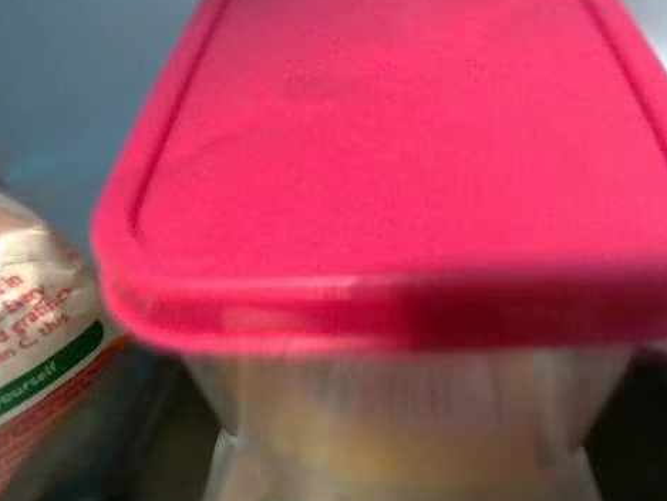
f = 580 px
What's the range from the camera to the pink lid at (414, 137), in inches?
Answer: About 2.3 inches
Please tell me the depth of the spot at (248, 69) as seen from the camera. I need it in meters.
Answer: About 0.067 meters
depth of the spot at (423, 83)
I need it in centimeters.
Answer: About 6.3 centimeters
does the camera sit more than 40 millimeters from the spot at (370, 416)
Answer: Yes
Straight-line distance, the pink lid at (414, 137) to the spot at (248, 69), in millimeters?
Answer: About 22 millimeters
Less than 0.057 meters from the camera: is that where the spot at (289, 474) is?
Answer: No
